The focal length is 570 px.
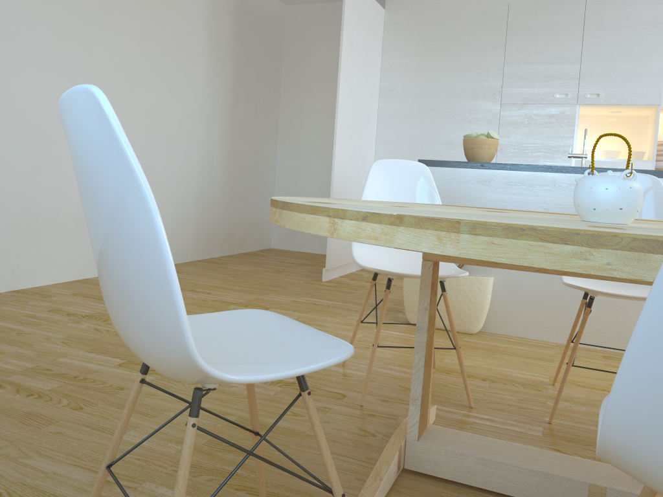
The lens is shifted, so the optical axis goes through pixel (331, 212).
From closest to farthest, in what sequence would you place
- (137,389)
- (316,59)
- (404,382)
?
(137,389) < (404,382) < (316,59)

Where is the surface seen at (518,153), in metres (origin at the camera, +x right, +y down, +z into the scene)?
(1.59, -0.50, 4.85)

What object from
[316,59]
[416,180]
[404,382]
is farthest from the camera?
[316,59]

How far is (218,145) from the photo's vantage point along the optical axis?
17.6 feet

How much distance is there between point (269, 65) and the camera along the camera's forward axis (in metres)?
6.10

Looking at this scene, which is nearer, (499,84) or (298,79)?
(499,84)

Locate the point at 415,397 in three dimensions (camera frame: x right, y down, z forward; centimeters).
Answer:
(23, 50, 156)

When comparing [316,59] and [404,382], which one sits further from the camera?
[316,59]

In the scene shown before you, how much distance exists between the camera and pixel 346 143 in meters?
4.66

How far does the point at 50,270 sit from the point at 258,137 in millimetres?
2786

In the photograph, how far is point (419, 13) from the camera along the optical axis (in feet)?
16.9

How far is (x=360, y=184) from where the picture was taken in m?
5.06

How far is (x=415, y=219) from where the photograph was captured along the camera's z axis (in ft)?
3.54

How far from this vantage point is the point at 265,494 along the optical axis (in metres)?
1.39

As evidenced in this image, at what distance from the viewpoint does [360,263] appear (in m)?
2.23

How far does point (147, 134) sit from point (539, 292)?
307 cm

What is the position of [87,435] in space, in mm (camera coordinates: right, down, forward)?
(-711, 648, 1666)

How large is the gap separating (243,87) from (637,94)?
3.49 meters

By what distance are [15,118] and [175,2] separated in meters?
1.79

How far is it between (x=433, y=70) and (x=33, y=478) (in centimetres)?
448

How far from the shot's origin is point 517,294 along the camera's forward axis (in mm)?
3157

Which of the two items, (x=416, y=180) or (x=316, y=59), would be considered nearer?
(x=416, y=180)

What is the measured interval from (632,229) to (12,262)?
345 cm
